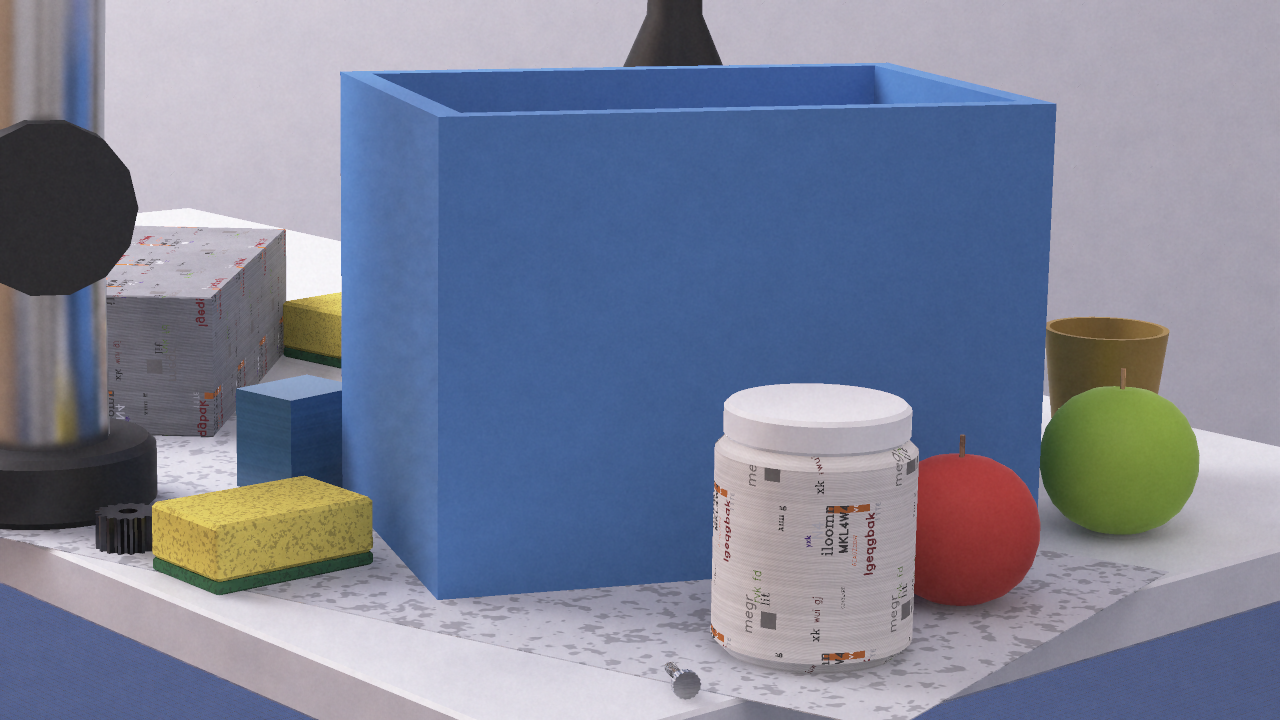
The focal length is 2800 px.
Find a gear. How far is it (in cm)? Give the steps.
Pixel: (124, 528)
Edges: (95, 529), (151, 529)
Size in the image = 151 − 95 = 56 px
True size ≈ 2.7 cm
Depth = focal length × true size / size in the image = 2800 × 2.7 / 56 = 135.0 cm
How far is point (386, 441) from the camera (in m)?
1.353
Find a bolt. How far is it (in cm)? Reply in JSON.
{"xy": [683, 681], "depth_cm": 113.5}
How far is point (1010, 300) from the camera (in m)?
1.332
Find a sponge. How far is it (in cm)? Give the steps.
Pixel: (262, 534)
Edges: (154, 554), (372, 515)
Size in the image = √((372 − 154)² + (554 − 515)²) = 221 px
True size ≈ 10.3 cm
Depth = focal length × true size / size in the image = 2800 × 10.3 / 221 = 130.5 cm
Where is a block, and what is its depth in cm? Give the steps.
Pixel: (289, 430)
Edges: (236, 431), (341, 431)
Size in the image = 341 − 236 = 105 px
True size ≈ 5.5 cm
Depth = focal length × true size / size in the image = 2800 × 5.5 / 105 = 146.7 cm
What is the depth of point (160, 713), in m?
3.155
